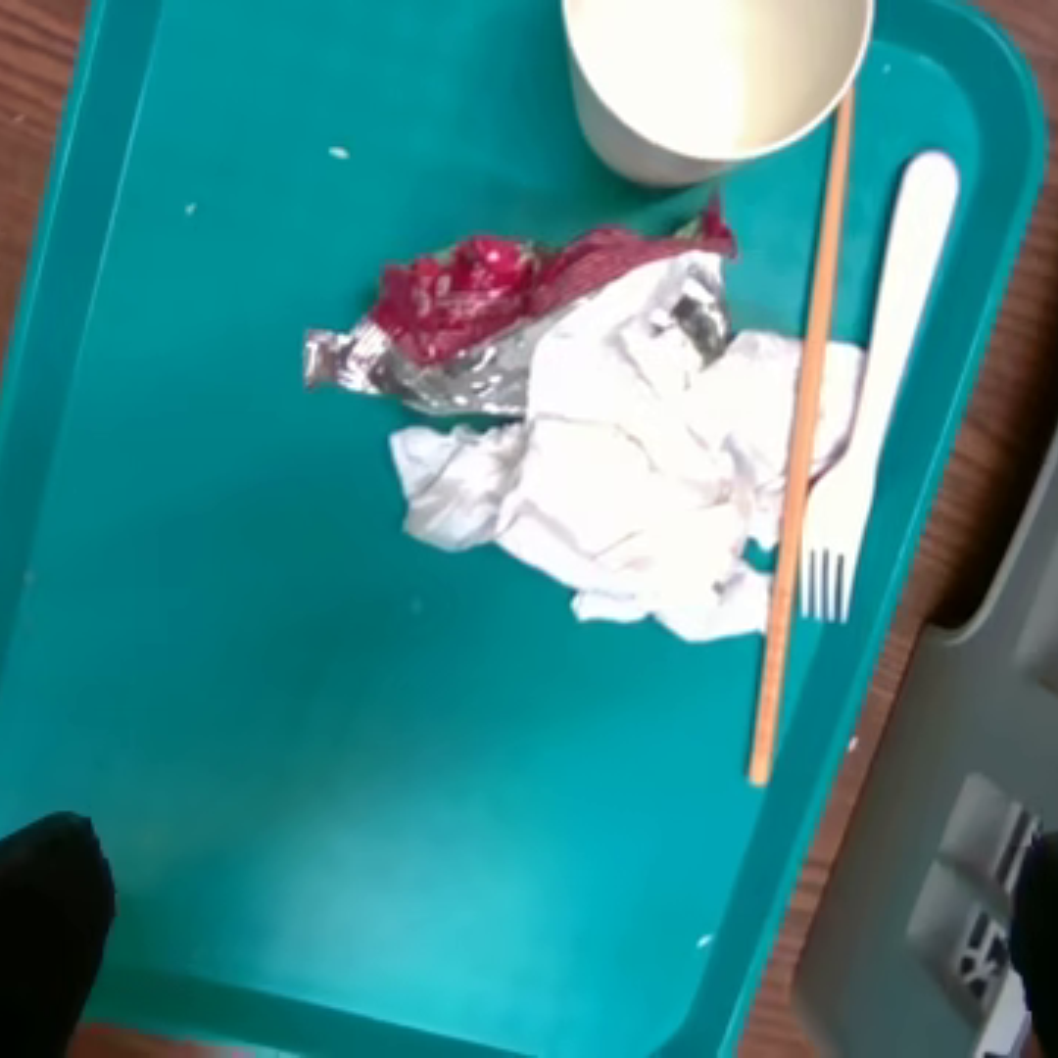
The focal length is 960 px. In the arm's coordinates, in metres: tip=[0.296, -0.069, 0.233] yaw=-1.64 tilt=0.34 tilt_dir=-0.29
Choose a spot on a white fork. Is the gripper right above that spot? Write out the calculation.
White fork: at (930, 180)
Going straight down, the gripper lands at: (510, 557)
Gap right in the image ≈ 0.138 m
Gap up in the image ≈ 0.122 m
Image right, in the arm's axes = (cos(yaw), sin(yaw)) = (cos(-1.64), sin(-1.64)) = (-0.069, -0.998)
Image up, in the arm's axes = (-sin(yaw), cos(yaw)) = (0.998, -0.069)
Move = gap right × image right + gap up × image up = 0.138 × (-0.069, -0.998) + 0.122 × (0.998, -0.069) = (0.112, -0.146) m
Goal = tip + move = (0.296, -0.069) + (0.112, -0.146) = (0.408, -0.215) m
Distance to move = √(0.112² + (-0.146)²) = 0.184 m
Lined up (within 0.02 m)? 0.184 ≥ 0.02, so no
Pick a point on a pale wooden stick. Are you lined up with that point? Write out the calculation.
Pale wooden stick: at (780, 645)
Going straight down, the gripper lands at: (510, 557)
Gap right in the image ≈ 0.094 m
Gap up in the image ≈ -0.036 m
Image right, in the arm's axes = (cos(yaw), sin(yaw)) = (cos(-1.64), sin(-1.64)) = (-0.069, -0.998)
Image up, in the arm's axes = (-sin(yaw), cos(yaw)) = (0.998, -0.069)
Move = gap right × image right + gap up × image up = 0.094 × (-0.069, -0.998) + (-0.036) × (0.998, -0.069) = (-0.042, -0.091) m
Goal = tip + move = (0.296, -0.069) + (-0.042, -0.091) = (0.254, -0.160) m
Distance to move = √((-0.042)² + (-0.091)²) = 0.100 m
Lined up (within 0.02 m)? 0.100 ≥ 0.02, so no
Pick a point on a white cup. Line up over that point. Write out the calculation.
White cup: at (715, 77)
Going straight down, the gripper lands at: (510, 557)
Gap right in the image ≈ 0.050 m
Gap up in the image ≈ 0.129 m
Image right, in the arm's axes = (cos(yaw), sin(yaw)) = (cos(-1.64), sin(-1.64)) = (-0.069, -0.998)
Image up, in the arm's axes = (-sin(yaw), cos(yaw)) = (0.998, -0.069)
Move = gap right × image right + gap up × image up = 0.050 × (-0.069, -0.998) + 0.129 × (0.998, -0.069) = (0.125, -0.059) m
Goal = tip + move = (0.296, -0.069) + (0.125, -0.059) = (0.421, -0.128) m
Distance to move = √(0.125² + (-0.059)²) = 0.138 m
Already lined up (within 0.02 m)? 0.138 ≥ 0.02, so no
